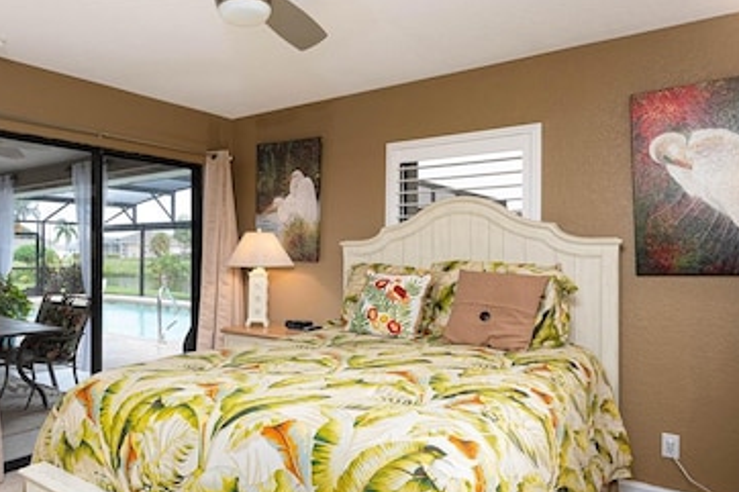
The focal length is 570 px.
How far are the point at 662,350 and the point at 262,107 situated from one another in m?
3.08

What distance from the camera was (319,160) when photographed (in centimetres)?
421

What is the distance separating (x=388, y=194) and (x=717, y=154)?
1772 mm

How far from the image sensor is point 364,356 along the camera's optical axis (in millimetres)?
2363

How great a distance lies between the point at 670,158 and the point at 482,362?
156 cm

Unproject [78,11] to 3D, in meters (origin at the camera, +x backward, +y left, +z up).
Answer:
(-2.61, 1.40, 1.12)

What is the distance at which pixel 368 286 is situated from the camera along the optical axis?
3.28 m

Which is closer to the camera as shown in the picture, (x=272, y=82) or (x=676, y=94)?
(x=676, y=94)

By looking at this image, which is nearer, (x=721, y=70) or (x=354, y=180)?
(x=721, y=70)

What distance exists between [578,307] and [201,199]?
286 cm

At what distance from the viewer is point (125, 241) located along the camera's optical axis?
3934mm

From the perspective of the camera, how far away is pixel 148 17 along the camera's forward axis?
271 cm

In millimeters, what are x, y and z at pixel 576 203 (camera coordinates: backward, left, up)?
(-3345, -1099, 228)

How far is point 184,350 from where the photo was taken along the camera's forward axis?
434cm

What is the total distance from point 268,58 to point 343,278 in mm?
1542

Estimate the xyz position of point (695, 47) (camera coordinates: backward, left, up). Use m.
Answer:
(-3.08, -1.54, 0.95)

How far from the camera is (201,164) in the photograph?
444 centimetres

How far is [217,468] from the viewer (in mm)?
1459

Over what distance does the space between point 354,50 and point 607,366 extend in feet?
7.09

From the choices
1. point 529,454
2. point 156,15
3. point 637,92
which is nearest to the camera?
point 529,454

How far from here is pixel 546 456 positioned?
1.71m

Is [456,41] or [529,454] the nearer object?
[529,454]

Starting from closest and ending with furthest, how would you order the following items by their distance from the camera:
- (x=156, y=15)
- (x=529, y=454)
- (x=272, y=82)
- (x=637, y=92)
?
(x=529, y=454), (x=156, y=15), (x=637, y=92), (x=272, y=82)
